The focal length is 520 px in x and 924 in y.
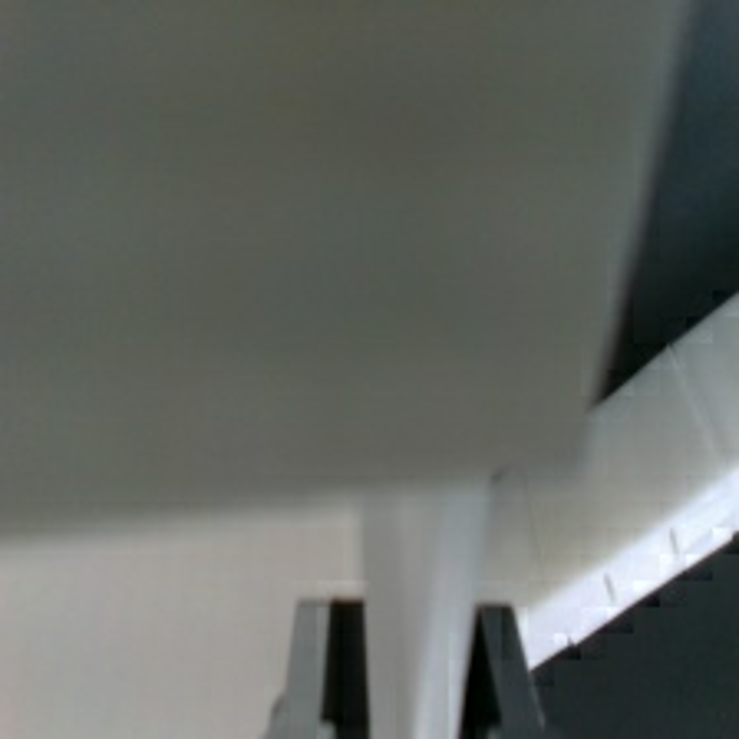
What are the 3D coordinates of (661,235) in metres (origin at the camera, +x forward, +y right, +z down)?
(0.149, 0.081, -0.020)

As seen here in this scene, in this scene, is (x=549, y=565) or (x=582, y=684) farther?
(x=582, y=684)

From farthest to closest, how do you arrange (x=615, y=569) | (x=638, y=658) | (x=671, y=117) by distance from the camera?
(x=638, y=658)
(x=615, y=569)
(x=671, y=117)

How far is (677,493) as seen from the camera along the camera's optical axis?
5.94 inches

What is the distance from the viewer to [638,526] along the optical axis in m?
0.154

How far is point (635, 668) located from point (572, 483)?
4.76 inches

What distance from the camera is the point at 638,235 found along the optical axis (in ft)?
0.484

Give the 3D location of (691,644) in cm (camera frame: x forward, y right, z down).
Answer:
(24.9, 15.1, 7.5)

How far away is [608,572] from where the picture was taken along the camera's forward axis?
15.8 centimetres

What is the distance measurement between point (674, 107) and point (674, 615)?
15.6cm

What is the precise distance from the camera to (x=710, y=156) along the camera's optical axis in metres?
0.139

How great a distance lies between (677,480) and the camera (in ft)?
0.499

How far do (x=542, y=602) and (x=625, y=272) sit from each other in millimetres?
61

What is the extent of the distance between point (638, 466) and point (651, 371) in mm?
20

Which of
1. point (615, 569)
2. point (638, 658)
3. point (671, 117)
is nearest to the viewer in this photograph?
point (671, 117)

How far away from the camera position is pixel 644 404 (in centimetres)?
16.4

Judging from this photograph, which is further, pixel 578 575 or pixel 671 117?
pixel 578 575

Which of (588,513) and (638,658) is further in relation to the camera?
(638,658)

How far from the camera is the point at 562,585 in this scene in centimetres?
16.0

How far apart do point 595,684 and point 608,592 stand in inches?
4.36

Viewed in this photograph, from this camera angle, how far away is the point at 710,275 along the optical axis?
156mm

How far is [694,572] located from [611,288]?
0.388 feet

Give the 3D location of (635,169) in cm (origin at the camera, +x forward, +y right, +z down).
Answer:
(13.5, 6.7, -2.8)
